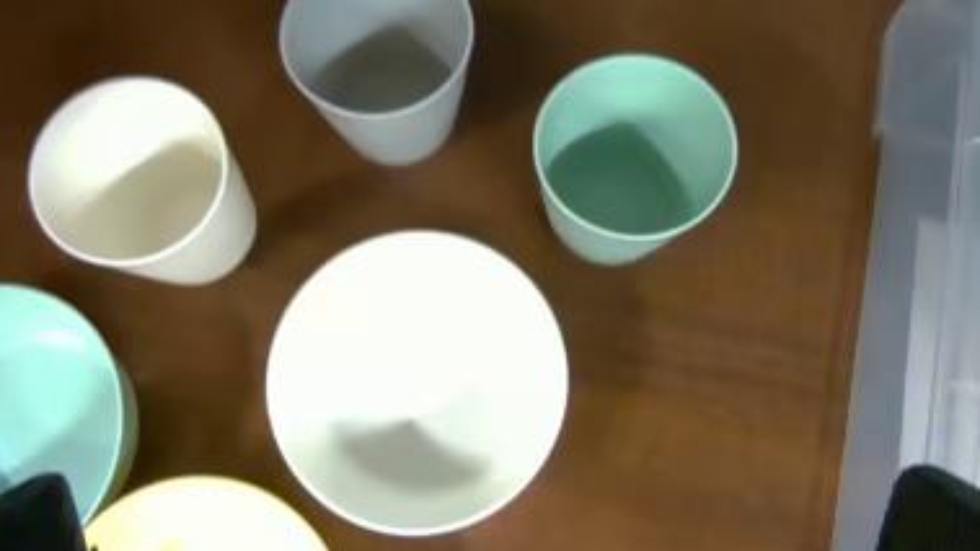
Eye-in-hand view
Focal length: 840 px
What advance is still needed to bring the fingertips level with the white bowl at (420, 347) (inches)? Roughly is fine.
roughly 10 in
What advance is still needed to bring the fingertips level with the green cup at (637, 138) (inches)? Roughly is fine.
roughly 12 in
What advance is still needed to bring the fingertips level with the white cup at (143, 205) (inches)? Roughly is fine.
roughly 11 in
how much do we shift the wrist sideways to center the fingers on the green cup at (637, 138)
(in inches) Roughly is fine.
3 in to the right
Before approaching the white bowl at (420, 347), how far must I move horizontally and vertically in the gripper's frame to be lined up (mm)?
33 mm to the left and 148 mm down
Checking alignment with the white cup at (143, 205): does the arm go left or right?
left
